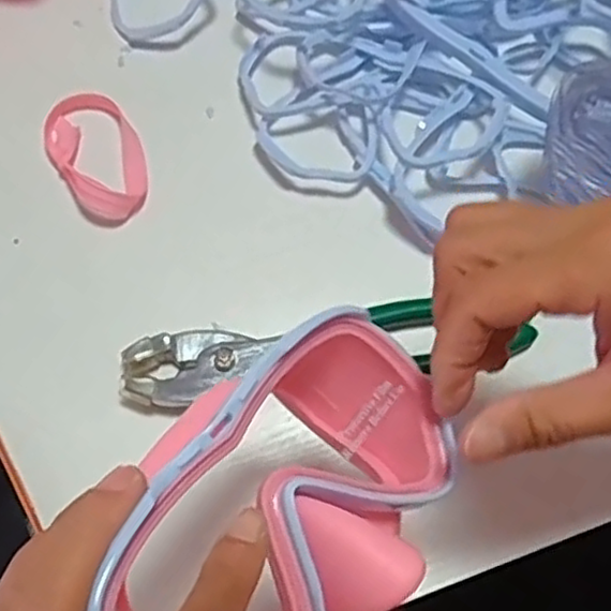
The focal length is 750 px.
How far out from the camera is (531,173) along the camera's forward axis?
42.5 centimetres

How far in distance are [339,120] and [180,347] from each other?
0.525 feet

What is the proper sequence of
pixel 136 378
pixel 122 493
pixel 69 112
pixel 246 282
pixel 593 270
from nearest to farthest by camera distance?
pixel 122 493
pixel 593 270
pixel 136 378
pixel 69 112
pixel 246 282

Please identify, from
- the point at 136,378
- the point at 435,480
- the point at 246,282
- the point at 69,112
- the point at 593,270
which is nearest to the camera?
the point at 593,270

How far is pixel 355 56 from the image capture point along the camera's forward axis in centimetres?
45.0

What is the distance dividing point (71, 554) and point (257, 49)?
13.41 inches

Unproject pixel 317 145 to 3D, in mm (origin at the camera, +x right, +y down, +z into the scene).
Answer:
(6, -90, 437)

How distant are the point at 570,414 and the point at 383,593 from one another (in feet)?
0.258

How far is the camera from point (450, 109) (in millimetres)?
423

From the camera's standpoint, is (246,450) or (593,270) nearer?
(593,270)

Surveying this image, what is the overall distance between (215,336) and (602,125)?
0.200 metres

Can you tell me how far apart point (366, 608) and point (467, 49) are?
0.316 meters

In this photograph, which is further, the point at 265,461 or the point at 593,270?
the point at 265,461

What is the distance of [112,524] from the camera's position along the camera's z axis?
0.195 m

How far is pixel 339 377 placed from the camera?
0.290 metres

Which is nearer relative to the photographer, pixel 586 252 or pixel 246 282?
pixel 586 252

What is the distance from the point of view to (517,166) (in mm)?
426

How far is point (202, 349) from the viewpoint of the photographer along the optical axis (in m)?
0.367

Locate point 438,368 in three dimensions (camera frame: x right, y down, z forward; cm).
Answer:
(4.4, 2.1, 25.4)

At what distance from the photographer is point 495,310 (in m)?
0.236

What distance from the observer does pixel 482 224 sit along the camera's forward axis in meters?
0.262

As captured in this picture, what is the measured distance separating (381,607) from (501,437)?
6.4cm

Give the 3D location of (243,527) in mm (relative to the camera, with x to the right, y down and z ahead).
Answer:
(-17, 63, 207)
